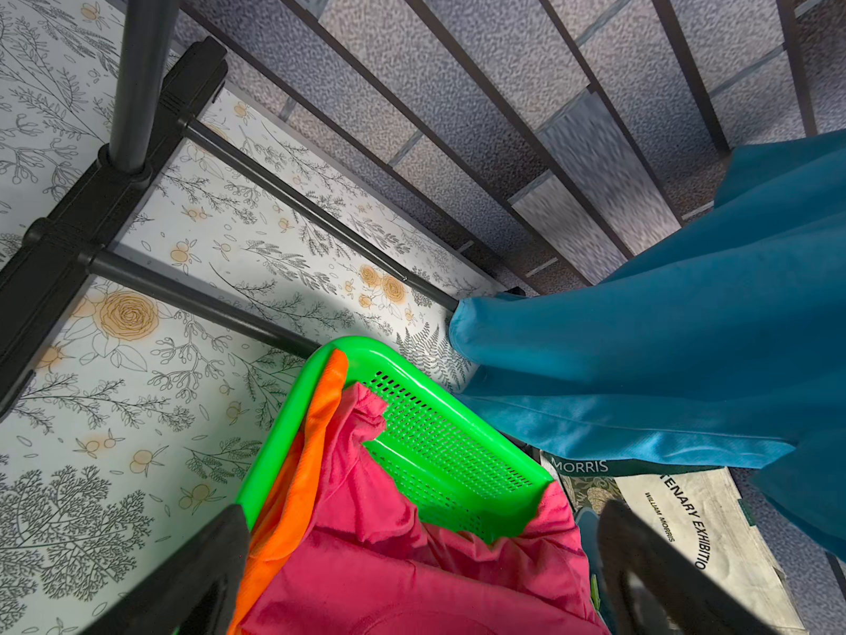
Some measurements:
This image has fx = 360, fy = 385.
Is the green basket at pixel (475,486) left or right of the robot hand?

Right.

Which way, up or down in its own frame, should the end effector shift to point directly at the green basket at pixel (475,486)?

Down.

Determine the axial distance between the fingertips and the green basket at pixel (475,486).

0.241 m.

